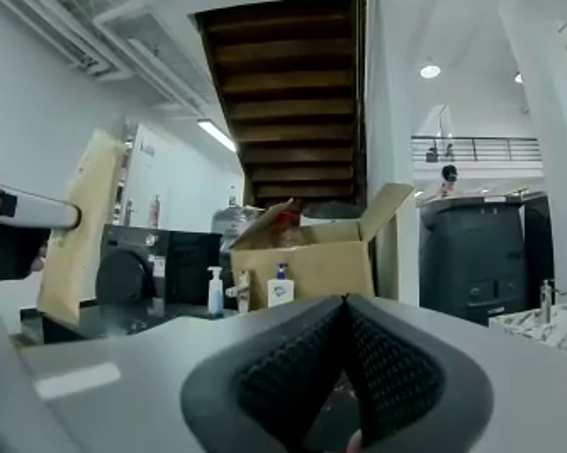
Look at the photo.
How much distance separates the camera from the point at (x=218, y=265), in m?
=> Around 1.83 meters.
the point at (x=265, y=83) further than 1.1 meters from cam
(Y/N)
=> Y.
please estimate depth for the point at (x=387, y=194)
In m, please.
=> Around 1.11 meters.
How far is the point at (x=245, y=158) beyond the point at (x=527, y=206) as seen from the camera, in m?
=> Around 1.65 meters.
